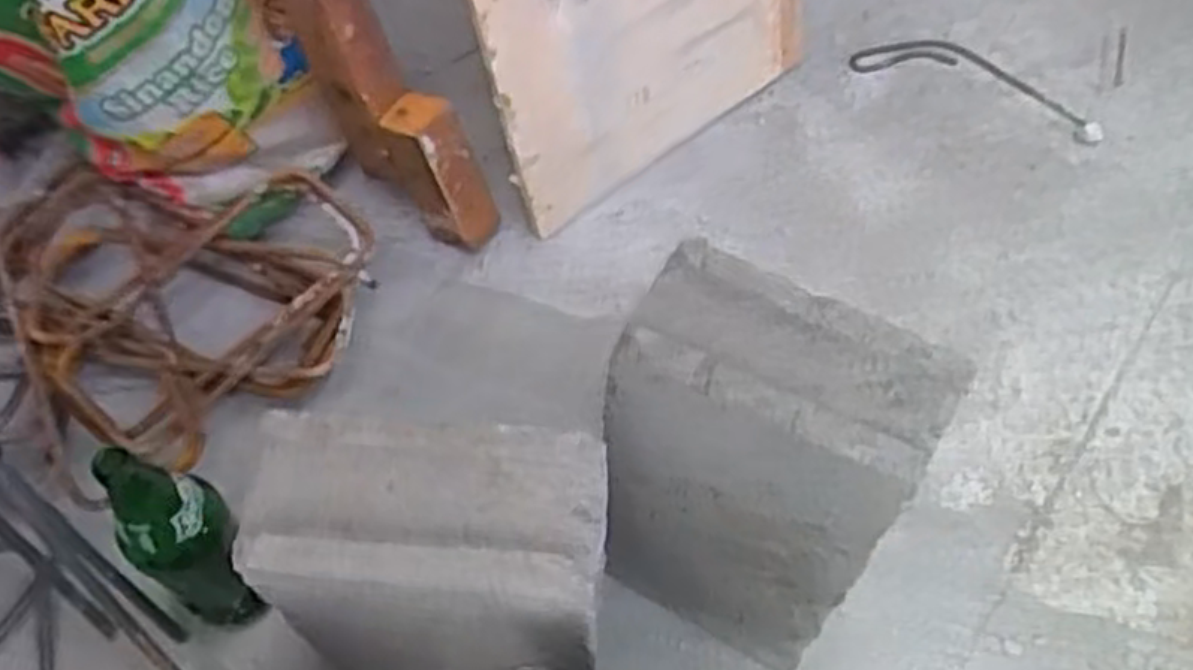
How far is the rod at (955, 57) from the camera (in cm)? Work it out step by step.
Edges: (847, 60), (1095, 125)
Real size ≈ 29.5 cm
Size in pixels = √((1095 - 847)² + (125 - 60)²) = 256 px
Focal length ≈ 1070 px
Distance from the camera = focal length · real size / size in pixels = 1070 · 29.5 / 256 = 123.3 cm
